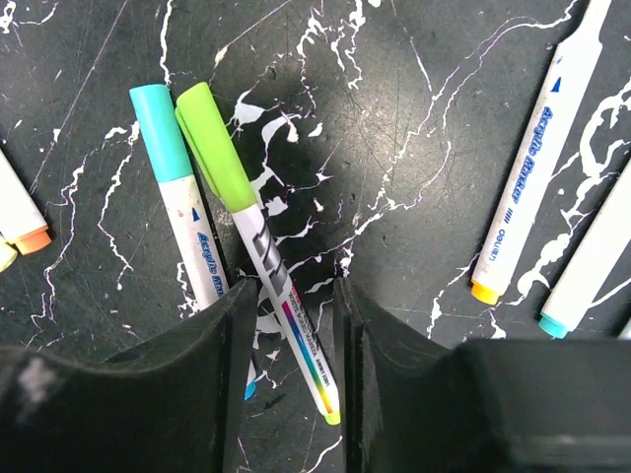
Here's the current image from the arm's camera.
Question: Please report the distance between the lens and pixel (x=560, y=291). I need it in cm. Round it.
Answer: 15 centimetres.

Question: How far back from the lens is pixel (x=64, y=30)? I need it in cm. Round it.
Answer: 12 centimetres.

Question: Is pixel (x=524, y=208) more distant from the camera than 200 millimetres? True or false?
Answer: False.

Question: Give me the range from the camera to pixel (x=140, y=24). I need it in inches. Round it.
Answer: 5 inches.

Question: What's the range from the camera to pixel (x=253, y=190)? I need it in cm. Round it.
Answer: 14 centimetres.

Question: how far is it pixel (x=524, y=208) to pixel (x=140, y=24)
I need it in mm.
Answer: 142 millimetres.

